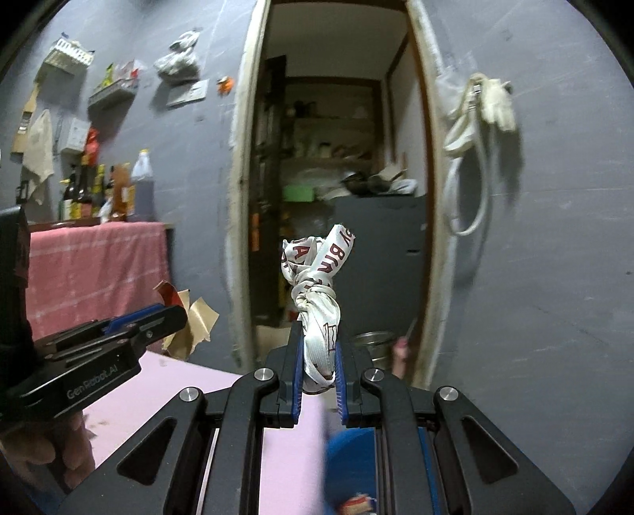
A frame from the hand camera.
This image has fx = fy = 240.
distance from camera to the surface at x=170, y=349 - 16.1 centimetres.
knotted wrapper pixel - x=317, y=293
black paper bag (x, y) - Black paper bag not found.
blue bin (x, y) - x=349, y=464
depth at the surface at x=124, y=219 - 61.3 centimetres.
